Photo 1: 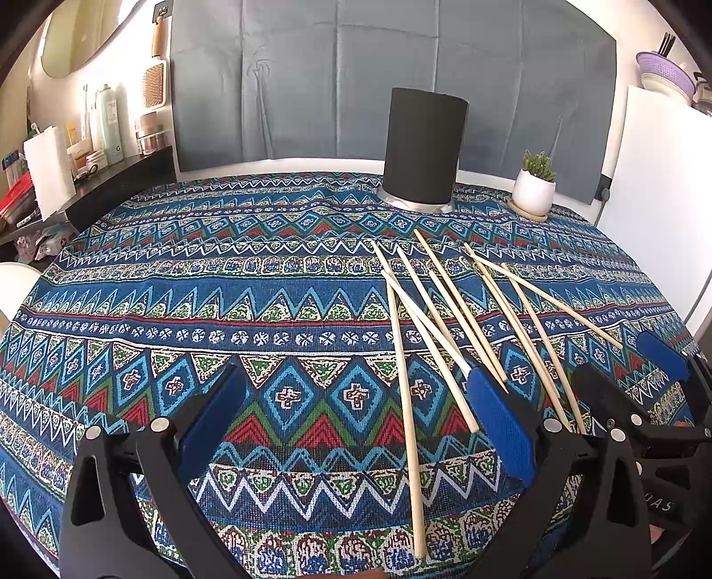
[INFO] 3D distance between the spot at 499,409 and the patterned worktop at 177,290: 23.8 centimetres.
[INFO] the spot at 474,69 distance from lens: 40.4 centimetres.
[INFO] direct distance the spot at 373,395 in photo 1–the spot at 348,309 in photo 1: 7.0 centimetres.
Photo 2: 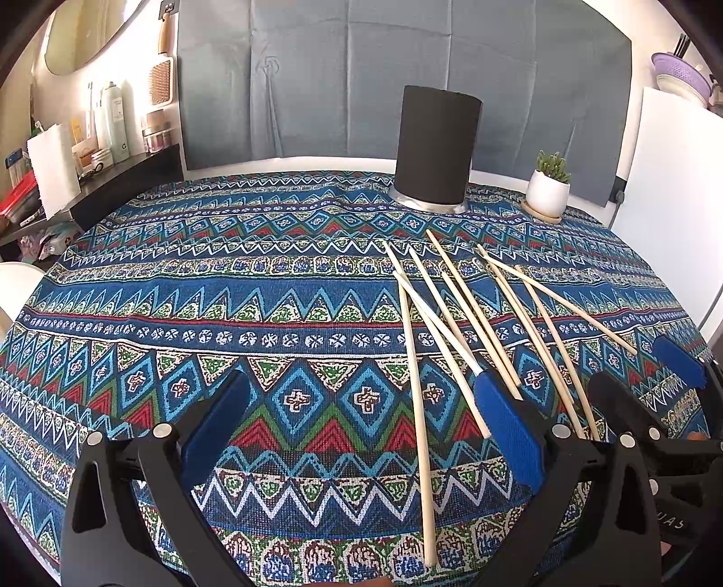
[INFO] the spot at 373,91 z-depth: 44.7 centimetres.
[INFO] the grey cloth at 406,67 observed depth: 41.1 centimetres.
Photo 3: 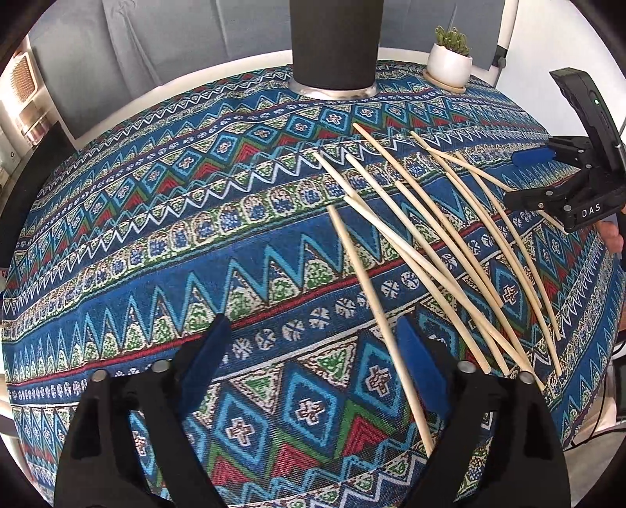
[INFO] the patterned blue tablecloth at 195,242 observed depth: 14.5 centimetres.
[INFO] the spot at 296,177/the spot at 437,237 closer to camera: The spot at 437,237.
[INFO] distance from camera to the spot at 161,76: 29.8 centimetres.
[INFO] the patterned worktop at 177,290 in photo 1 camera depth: 20.0 centimetres.
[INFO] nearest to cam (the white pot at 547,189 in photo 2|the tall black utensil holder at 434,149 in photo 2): The tall black utensil holder.
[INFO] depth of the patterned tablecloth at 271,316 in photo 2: 18.7 centimetres.
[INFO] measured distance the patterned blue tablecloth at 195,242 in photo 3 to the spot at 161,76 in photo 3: 42.4 centimetres.
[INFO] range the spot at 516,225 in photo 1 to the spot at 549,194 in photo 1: 12.5 centimetres.
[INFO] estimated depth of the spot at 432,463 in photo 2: 11.5 centimetres.
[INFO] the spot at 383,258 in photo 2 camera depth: 24.9 centimetres.
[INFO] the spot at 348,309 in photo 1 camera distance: 19.7 centimetres.
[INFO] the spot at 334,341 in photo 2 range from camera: 17.4 centimetres.
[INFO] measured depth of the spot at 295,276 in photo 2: 22.2 centimetres.
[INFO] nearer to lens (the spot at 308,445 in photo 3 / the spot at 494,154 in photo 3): The spot at 308,445 in photo 3.
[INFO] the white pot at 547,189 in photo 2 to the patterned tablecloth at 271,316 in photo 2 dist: 45.2 centimetres.
